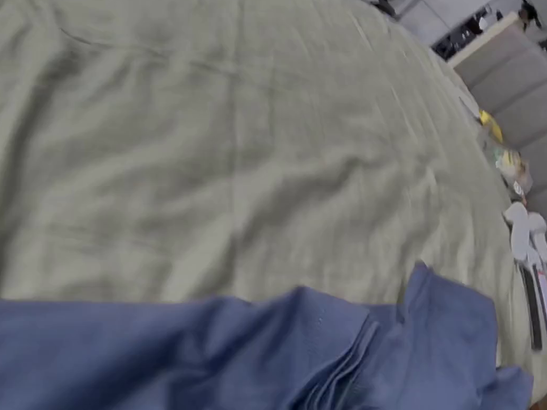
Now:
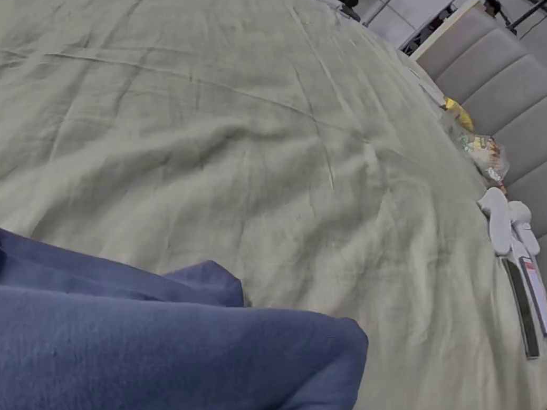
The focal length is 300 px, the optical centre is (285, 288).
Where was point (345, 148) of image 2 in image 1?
[415, 172]
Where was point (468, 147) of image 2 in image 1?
[498, 162]
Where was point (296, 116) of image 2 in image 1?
[383, 143]
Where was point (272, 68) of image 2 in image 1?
[360, 94]
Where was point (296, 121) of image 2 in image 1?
[384, 149]
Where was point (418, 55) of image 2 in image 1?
[455, 62]
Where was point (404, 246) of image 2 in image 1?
[454, 255]
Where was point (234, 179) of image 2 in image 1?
[358, 202]
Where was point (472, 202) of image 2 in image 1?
[499, 214]
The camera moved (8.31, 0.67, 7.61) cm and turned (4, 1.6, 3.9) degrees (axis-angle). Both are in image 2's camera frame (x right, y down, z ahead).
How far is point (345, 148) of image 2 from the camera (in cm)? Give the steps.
Same point in image 1: (415, 172)
Lens distortion: too large to triangulate
Estimated depth: about 26.8 cm
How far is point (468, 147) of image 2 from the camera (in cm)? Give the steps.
Same point in image 1: (498, 162)
Lens distortion: too large to triangulate
Estimated depth: about 56.8 cm
